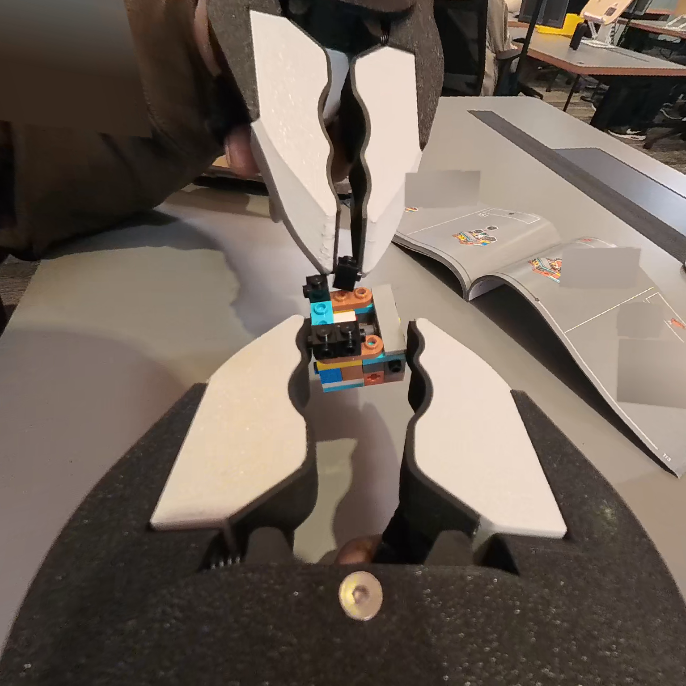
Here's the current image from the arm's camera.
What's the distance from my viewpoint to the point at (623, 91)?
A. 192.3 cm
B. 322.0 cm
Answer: A
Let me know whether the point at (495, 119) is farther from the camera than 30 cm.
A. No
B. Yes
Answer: B
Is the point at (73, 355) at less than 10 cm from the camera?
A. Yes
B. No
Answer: B
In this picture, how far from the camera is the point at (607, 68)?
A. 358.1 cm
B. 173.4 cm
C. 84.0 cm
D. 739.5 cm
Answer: B
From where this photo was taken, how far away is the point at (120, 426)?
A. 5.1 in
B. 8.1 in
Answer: B
